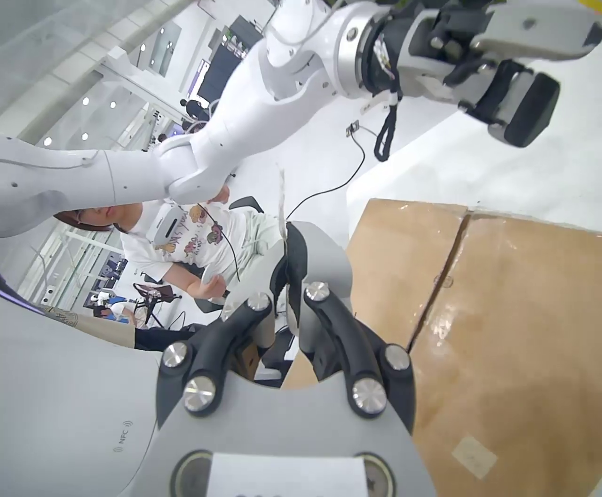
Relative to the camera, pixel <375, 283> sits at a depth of 0.227 m.
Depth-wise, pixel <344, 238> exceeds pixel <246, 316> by 1.245 m.
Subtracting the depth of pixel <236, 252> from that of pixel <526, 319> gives -0.808 m.
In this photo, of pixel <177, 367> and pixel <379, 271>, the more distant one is pixel <379, 271>.
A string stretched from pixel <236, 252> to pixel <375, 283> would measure 0.771 m.
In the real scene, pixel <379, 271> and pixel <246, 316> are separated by 0.185 m, point to point.
